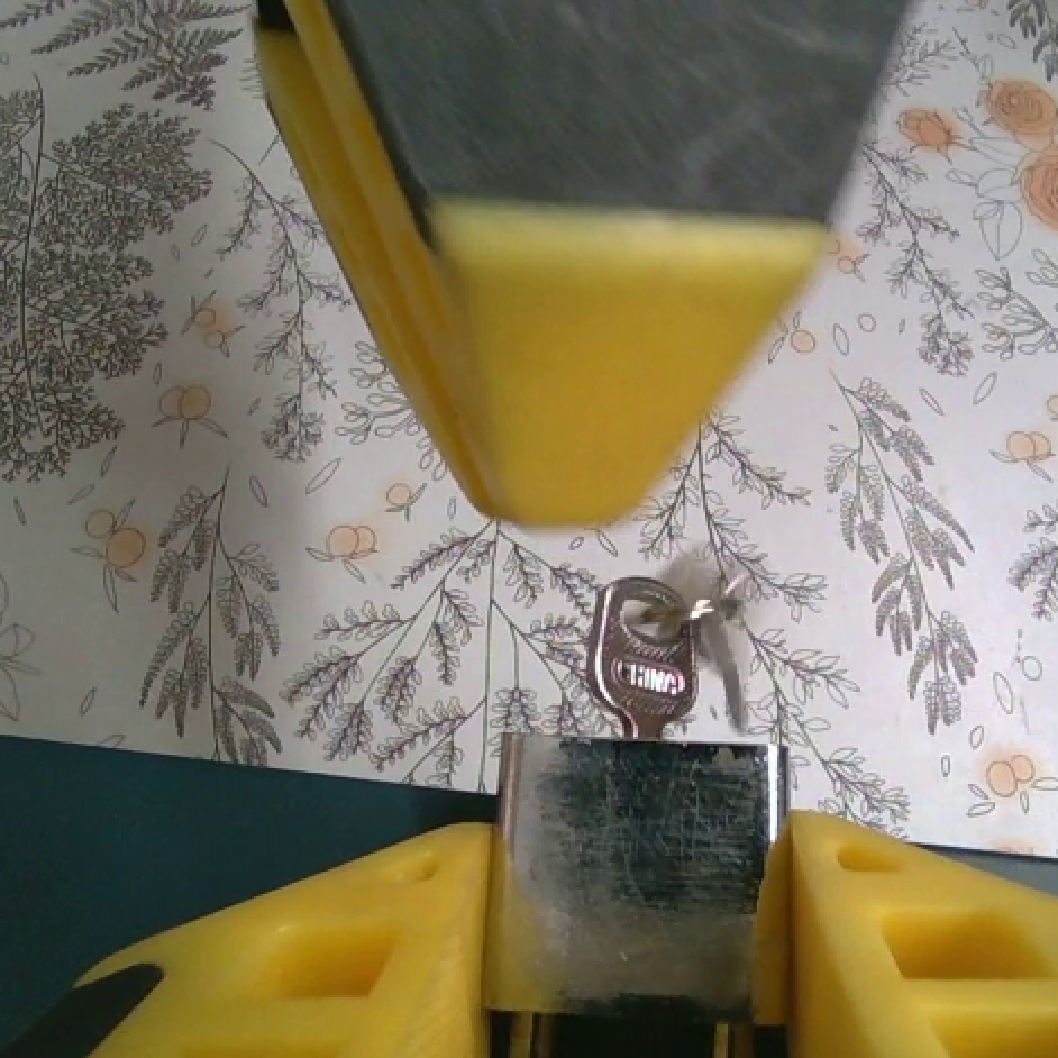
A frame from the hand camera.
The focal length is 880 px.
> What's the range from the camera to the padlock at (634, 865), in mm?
~83 mm
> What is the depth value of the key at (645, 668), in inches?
~3.9 in
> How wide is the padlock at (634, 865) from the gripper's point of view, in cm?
~2.5 cm
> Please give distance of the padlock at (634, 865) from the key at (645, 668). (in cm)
~2.2 cm
